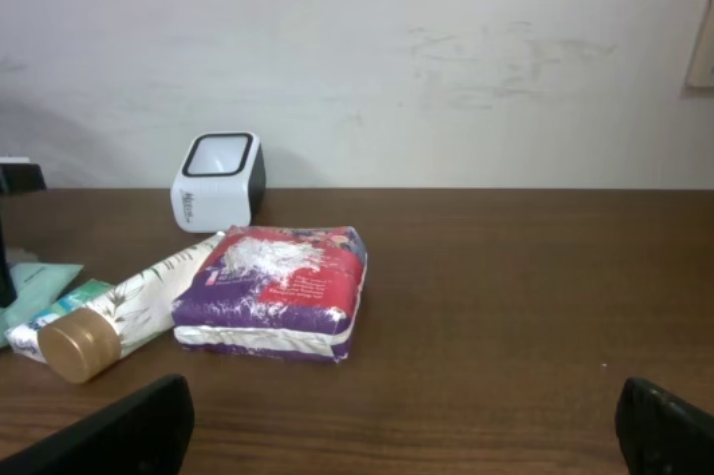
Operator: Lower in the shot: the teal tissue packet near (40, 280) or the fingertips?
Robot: the fingertips
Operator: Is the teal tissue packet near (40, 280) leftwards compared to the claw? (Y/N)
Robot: Y
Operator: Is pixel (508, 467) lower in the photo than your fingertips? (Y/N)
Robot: Y
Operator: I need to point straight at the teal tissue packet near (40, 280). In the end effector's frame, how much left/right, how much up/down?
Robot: left: 309 mm, down: 112 mm
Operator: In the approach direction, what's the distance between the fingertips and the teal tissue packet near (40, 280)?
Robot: ~244 mm
